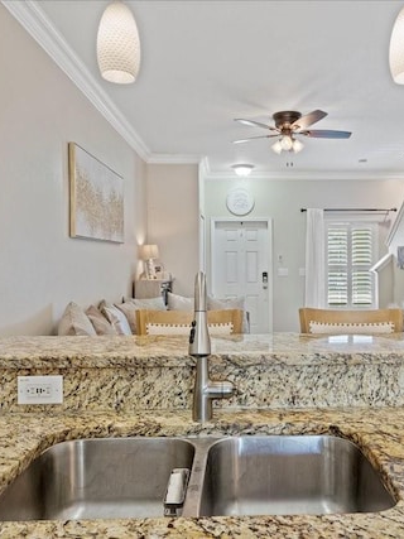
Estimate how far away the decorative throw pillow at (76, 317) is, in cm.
266.4
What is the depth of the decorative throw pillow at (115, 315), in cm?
351.6
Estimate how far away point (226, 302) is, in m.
4.348
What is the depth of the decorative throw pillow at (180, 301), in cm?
477.7
